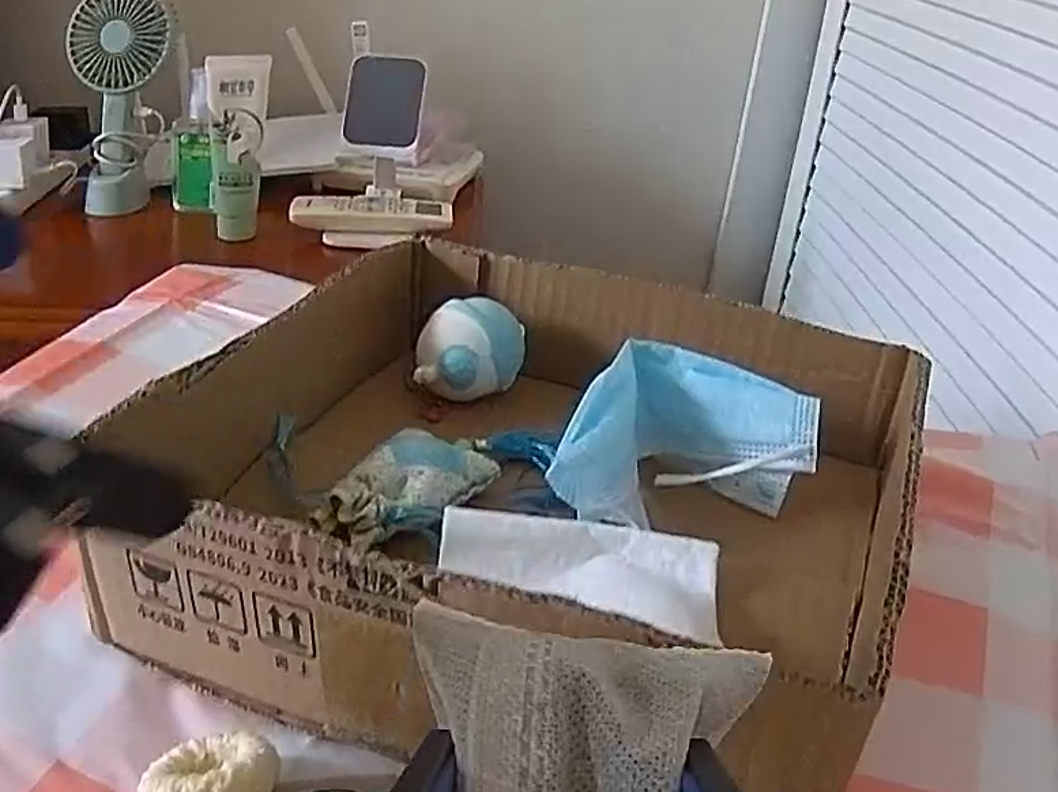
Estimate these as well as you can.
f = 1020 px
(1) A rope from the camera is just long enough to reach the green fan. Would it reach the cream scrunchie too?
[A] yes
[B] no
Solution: A
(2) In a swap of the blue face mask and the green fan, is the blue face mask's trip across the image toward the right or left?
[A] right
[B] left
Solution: B
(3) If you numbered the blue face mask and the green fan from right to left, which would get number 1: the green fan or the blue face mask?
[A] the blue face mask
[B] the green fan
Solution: A
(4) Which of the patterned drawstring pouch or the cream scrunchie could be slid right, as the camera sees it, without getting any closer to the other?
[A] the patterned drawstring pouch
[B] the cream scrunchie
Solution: A
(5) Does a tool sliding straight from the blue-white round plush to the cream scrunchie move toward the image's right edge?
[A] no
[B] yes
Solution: A
